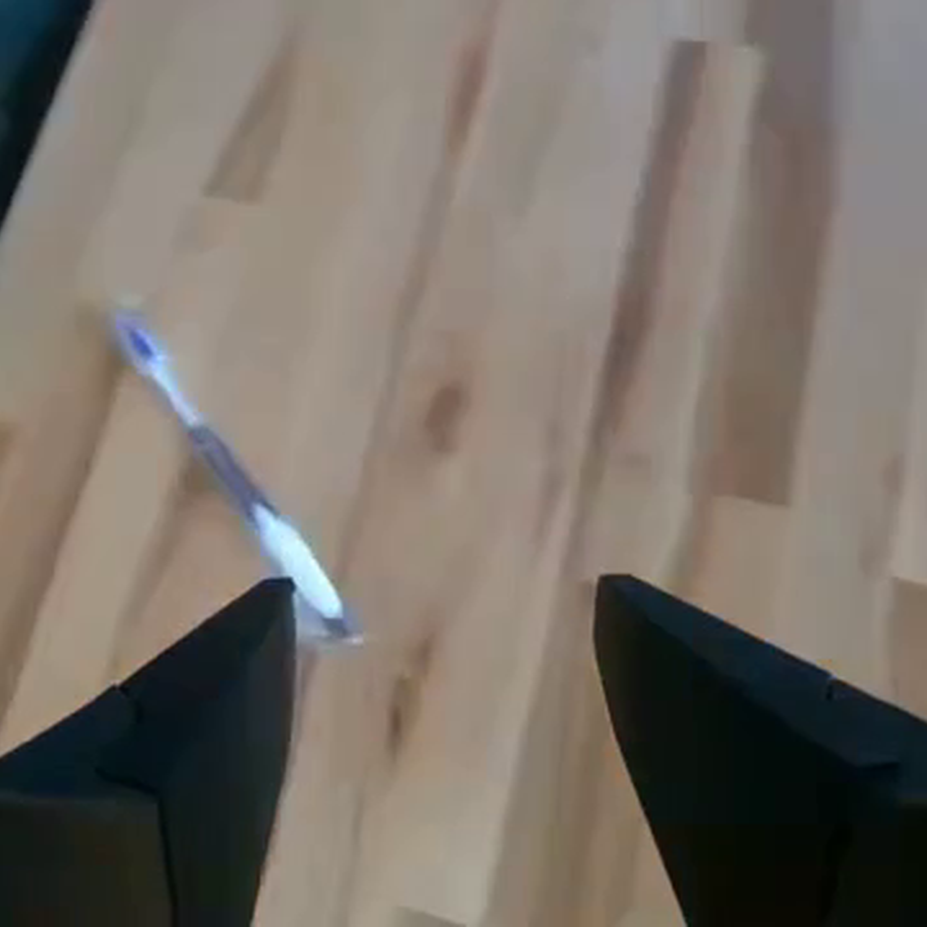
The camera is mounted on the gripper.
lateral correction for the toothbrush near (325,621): Left.
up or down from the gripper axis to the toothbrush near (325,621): Down.
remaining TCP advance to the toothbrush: 219 millimeters.
